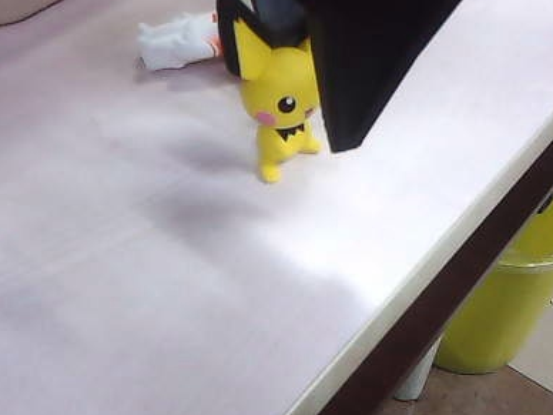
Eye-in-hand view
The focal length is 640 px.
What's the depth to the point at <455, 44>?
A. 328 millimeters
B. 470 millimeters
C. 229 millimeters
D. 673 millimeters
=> A. 328 millimeters
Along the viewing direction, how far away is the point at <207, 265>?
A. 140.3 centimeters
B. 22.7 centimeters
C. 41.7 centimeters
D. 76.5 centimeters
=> B. 22.7 centimeters
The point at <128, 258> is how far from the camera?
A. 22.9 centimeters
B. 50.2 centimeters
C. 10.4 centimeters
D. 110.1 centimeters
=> A. 22.9 centimeters
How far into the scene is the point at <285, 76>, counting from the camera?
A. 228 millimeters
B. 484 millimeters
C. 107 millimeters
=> A. 228 millimeters
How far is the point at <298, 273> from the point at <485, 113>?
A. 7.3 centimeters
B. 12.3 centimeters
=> B. 12.3 centimeters
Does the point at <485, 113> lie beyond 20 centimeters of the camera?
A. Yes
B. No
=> A. Yes
